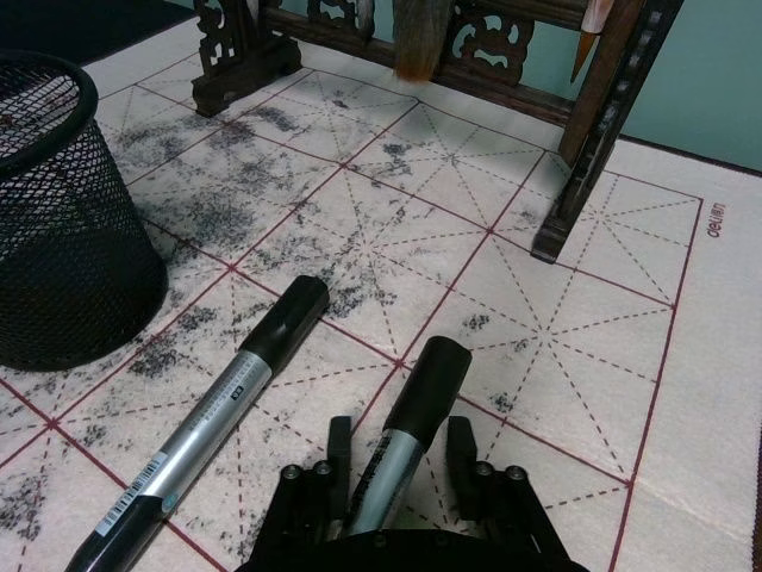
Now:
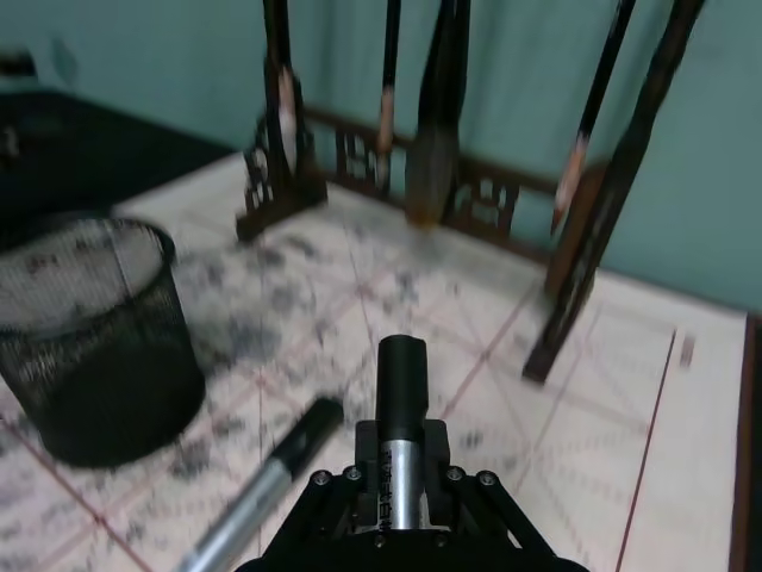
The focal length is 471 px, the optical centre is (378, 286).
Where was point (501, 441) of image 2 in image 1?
[510, 322]
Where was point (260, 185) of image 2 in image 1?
[218, 44]
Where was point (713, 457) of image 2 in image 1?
[745, 330]
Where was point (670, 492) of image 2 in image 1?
[698, 369]
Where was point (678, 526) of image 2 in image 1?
[705, 403]
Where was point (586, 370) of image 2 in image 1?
[603, 243]
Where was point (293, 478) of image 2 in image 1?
[273, 370]
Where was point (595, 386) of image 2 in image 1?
[614, 261]
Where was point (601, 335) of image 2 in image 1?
[620, 206]
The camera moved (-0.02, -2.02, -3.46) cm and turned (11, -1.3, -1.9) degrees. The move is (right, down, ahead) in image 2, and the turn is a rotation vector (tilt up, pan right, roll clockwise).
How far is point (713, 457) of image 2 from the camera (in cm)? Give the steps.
Match in image 1: (745, 330)
Lens distortion: small
With the camera's turn undone = (745, 330) rotated by (-11, 1.3, 1.9) degrees = (775, 439)
Shift in x = 775 − 713 = 62 px
Pixels from centre = 775 − 378 = 397 px
Depth = (focal length × move right − pixels from centre × move ahead) / shift = (471 × (-0.02) − 397 × (-3.46)) / 62 = (-9.42 − (-1373.62)) / 62 = 1364.2 / 62 = 22.0 cm
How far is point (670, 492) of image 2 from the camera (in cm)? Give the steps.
Match in image 1: (698, 369)
Lens distortion: small
With the camera's turn undone = (698, 369) rotated by (-11, 1.3, 1.9) degrees = (728, 481)
Shift in x = 728 − 670 = 58 px
Pixels from centre = 728 − 378 = 350 px
Depth = (focal length × move right − pixels from centre × move ahead) / shift = (471 × (-0.02) − 350 × (-3.46)) / 58 = (-9.42 − (-1211)) / 58 = 1201.58 / 58 = 20.7 cm
